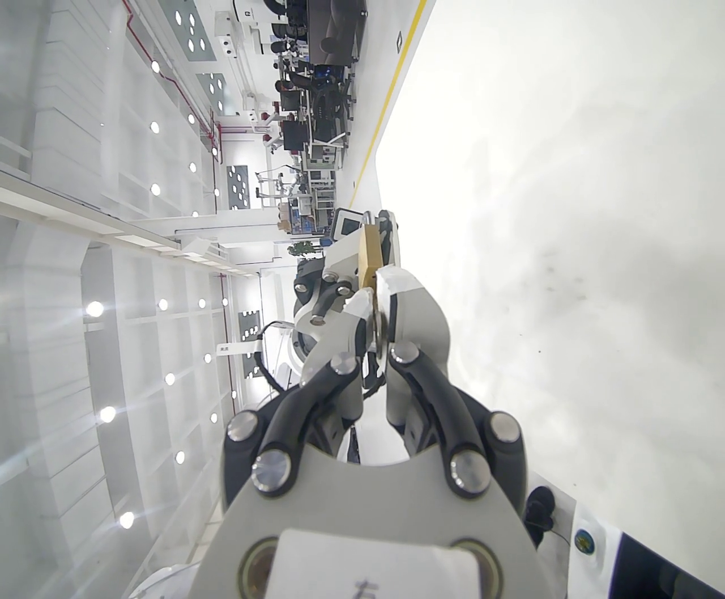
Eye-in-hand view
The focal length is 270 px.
What's the spatial distance between point x=640, y=483 and point x=669, y=112? Report lengths in mm.

241mm

Which is nearer to the camera, would you say: point x=166, y=370 or point x=676, y=161?

Point x=676, y=161

Compute the depth of point x=513, y=182 in camera coordinates. Report lengths in mm.

265mm

What depth would a depth sensor at the camera report for point x=669, y=112? Report lengths in mm.

140mm

